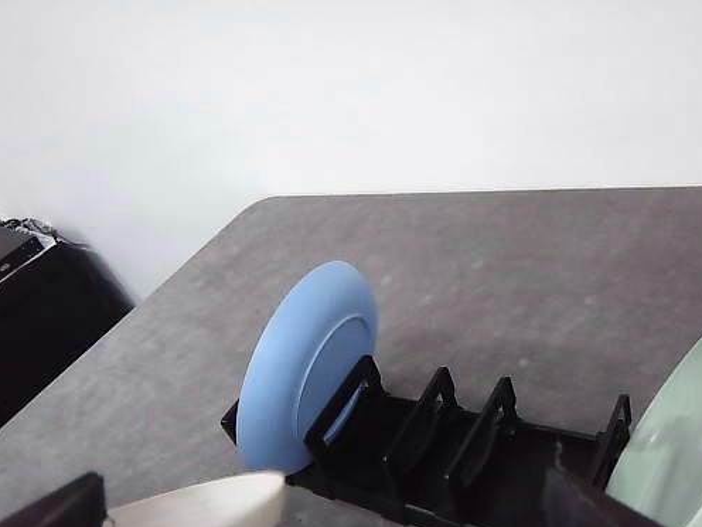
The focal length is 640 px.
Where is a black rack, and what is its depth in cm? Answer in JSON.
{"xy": [430, 463], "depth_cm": 53.9}
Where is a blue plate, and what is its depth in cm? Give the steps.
Pixel: (320, 329)
Opposite edges: (246, 465), (358, 273)
Size in the image = √((358 - 246)² + (465 - 273)²) = 222 px
Physical size ≈ 18.3 cm
Distance from the camera = focal length × physical size / size in the image = 640 × 18.3 / 222 = 52.8 cm
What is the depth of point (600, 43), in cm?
65.8
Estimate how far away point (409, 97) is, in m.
0.831
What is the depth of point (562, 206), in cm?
77.1
